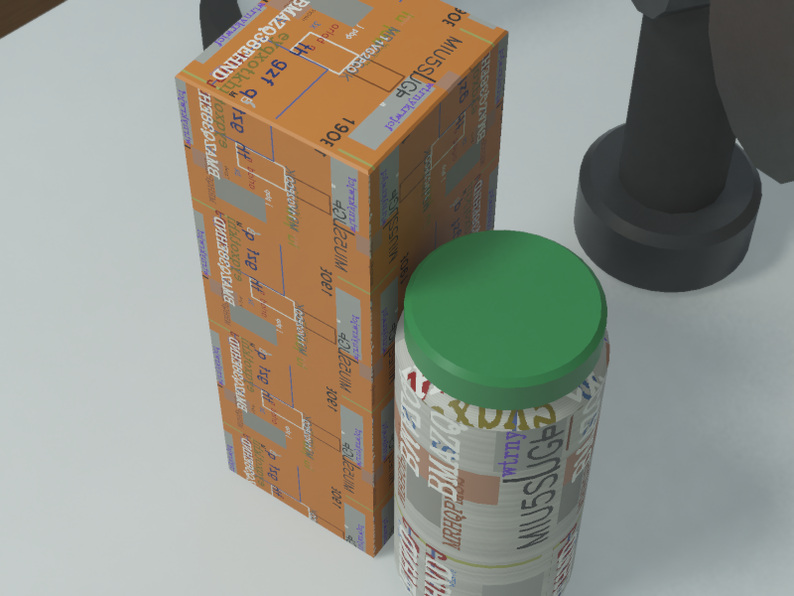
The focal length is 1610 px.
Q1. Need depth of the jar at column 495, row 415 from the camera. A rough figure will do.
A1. 47 cm

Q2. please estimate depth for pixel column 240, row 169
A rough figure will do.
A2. 47 cm

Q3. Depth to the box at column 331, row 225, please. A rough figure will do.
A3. 46 cm

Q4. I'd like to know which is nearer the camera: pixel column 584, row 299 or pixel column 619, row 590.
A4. Pixel column 584, row 299

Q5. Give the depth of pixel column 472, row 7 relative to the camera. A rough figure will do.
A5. 79 cm

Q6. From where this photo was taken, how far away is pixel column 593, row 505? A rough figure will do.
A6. 61 cm

